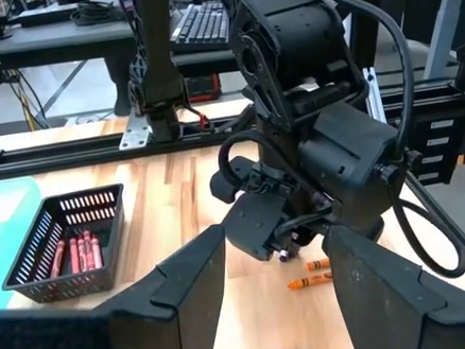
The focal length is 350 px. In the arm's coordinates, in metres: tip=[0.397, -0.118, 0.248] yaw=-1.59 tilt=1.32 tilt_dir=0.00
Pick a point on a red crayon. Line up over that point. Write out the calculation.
Red crayon: at (72, 241)
Where the gripper would land: below the image
Error right in the image ≈ -0.264 m
Error up in the image ≈ 0.255 m
Image right, in the arm's axes = (cos(yaw), sin(yaw)) = (cos(-1.59), sin(-1.59)) = (-0.019, -1.000)
Image up, in the arm's axes = (-sin(yaw), cos(yaw)) = (1.000, -0.019)
Move = error right × image right + error up × image up = -0.264 × (-0.019, -1.000) + 0.255 × (1.000, -0.019) = (0.260, 0.259) m
New position = tip + move = (0.397, -0.118) + (0.260, 0.259) = (0.657, 0.141) m
Length of the move = √(0.260² + 0.259²) = 0.367 m
Lined up to begin with (within 0.02 m)? 0.367 ≥ 0.02, so no
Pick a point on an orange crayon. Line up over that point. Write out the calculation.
Orange crayon: at (323, 278)
Where the gripper would land: below the image
Error right in the image ≈ 0.057 m
Error up in the image ≈ 0.176 m
Image right, in the arm's axes = (cos(yaw), sin(yaw)) = (cos(-1.59), sin(-1.59)) = (-0.019, -1.000)
Image up, in the arm's axes = (-sin(yaw), cos(yaw)) = (1.000, -0.019)
Move = error right × image right + error up × image up = 0.057 × (-0.019, -1.000) + 0.176 × (1.000, -0.019) = (0.175, -0.060) m
New position = tip + move = (0.397, -0.118) + (0.175, -0.060) = (0.572, -0.178) m
Length of the move = √(0.175² + (-0.060)²) = 0.185 m
Lined up to begin with (within 0.02 m)? 0.185 ≥ 0.02, so no
